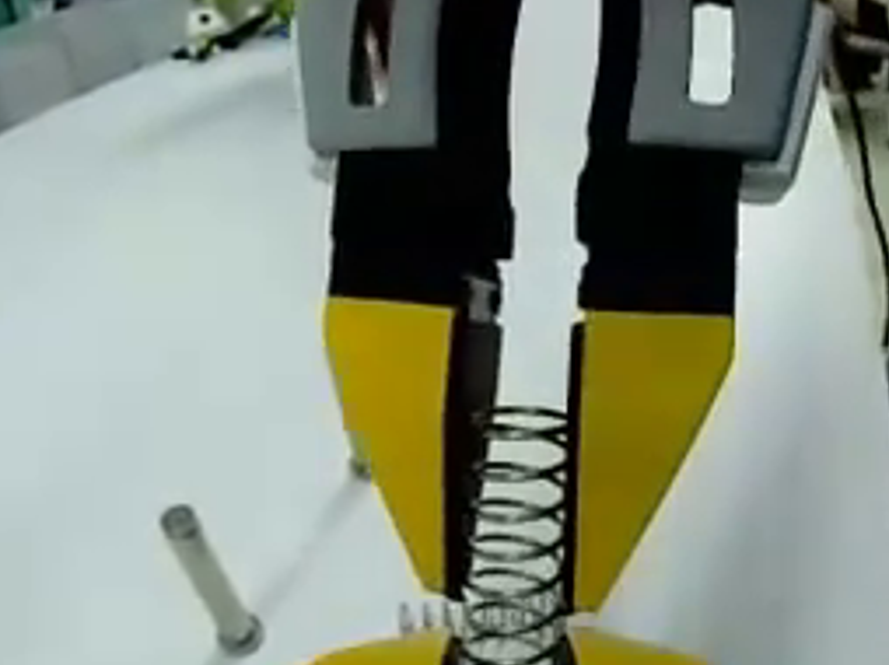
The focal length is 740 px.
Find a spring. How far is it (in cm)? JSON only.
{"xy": [512, 610], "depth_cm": 10.6}
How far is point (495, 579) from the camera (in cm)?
10.6
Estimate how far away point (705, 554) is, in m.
0.234
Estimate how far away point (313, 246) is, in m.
0.473
